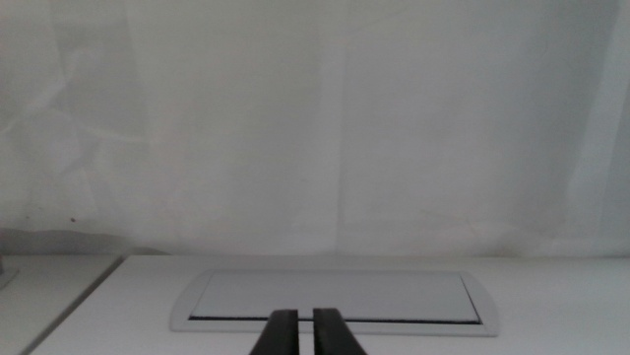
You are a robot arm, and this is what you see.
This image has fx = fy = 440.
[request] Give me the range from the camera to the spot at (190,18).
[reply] It's about 482 mm away.
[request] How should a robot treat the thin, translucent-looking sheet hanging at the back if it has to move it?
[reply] Pinch it gently and move it slowly so that it doesn't tear or snag.
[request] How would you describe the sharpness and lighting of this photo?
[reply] Soft and slightly blurry, with dim lighting.
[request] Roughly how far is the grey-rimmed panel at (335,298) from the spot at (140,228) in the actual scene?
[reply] 291 mm
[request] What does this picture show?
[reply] Two dark gripper fingers point at a white surface with a long flush panel set into it, in front of a pale, wrinkled sheet.
